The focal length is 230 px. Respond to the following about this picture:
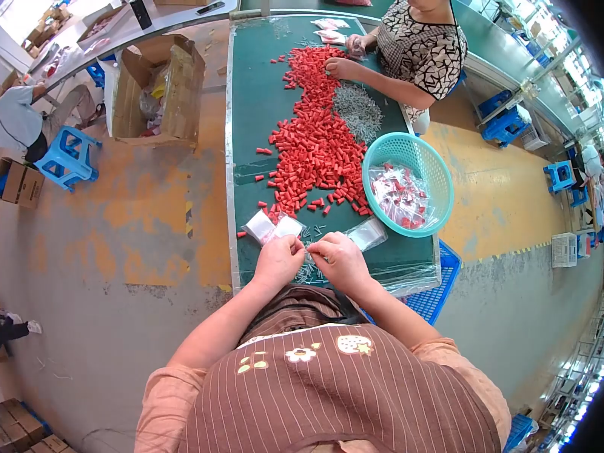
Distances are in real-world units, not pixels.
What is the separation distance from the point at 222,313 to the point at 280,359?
0.156m

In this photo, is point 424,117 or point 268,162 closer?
point 268,162

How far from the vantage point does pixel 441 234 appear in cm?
153.2

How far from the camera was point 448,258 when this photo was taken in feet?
3.777

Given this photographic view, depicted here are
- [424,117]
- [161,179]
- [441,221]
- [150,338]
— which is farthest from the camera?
[161,179]

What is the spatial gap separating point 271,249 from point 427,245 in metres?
0.481

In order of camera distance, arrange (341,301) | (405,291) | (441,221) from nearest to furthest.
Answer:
1. (341,301)
2. (441,221)
3. (405,291)

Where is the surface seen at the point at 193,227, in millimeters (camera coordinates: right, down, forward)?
(-647, 2, 1289)

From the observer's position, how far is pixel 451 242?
1623mm

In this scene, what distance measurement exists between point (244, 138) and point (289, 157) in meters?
0.150

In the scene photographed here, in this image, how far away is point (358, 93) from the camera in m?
0.664

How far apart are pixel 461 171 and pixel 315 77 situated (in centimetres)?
154.7

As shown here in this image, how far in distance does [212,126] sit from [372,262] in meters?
1.315

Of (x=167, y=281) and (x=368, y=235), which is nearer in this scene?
(x=368, y=235)

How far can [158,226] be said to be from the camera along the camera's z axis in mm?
1281

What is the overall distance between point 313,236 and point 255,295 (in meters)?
0.282

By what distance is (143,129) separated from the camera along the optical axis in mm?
1168

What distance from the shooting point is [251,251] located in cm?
57.9

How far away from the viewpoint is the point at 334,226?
0.605 meters

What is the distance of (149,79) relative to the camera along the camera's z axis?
3.535 feet

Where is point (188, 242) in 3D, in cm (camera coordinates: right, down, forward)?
(-68.5, 9.4, 129.5)

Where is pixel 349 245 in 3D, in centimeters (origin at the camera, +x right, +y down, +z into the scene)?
(8.3, 3.3, 39.7)

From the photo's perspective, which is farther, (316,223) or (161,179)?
(161,179)
